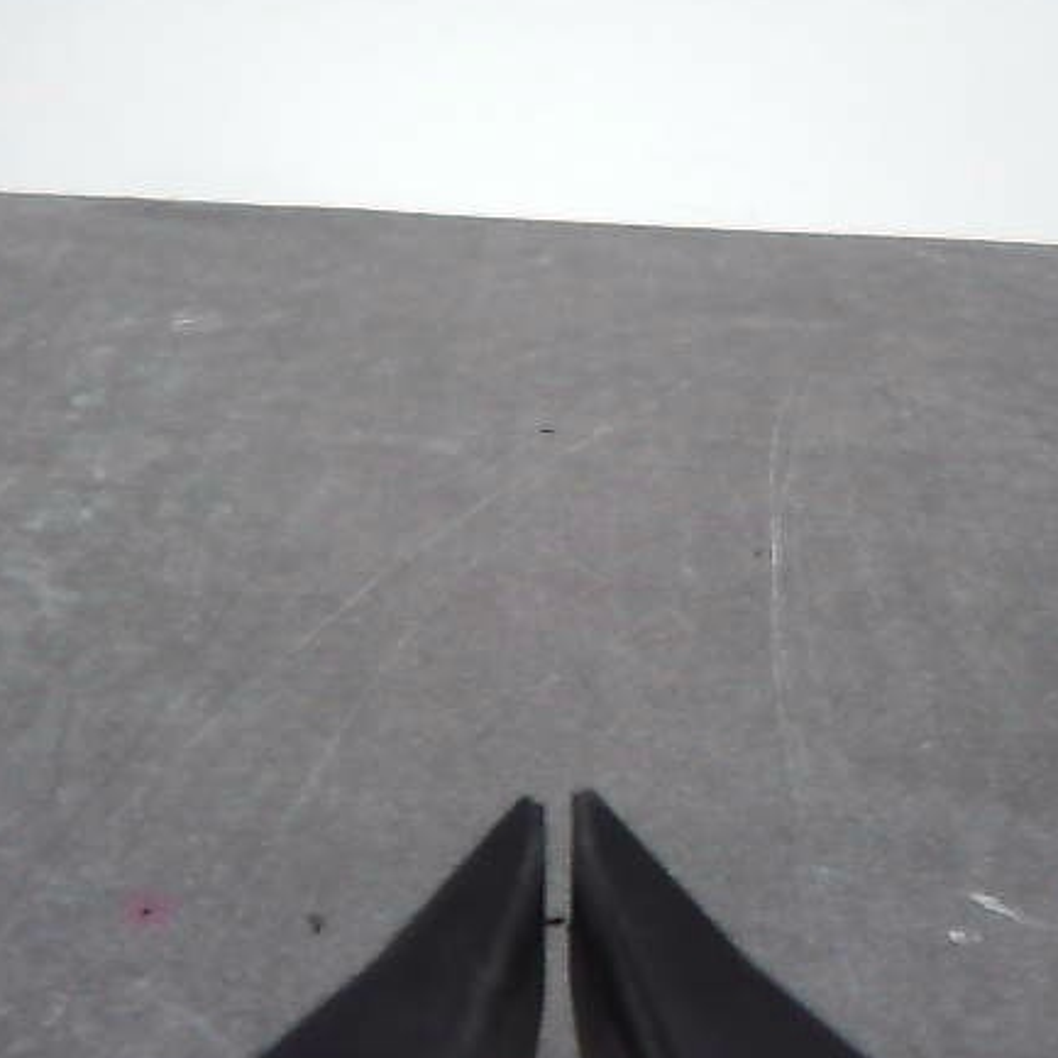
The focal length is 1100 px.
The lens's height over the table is 20 centimeters.
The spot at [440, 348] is 0 centimeters above the table.
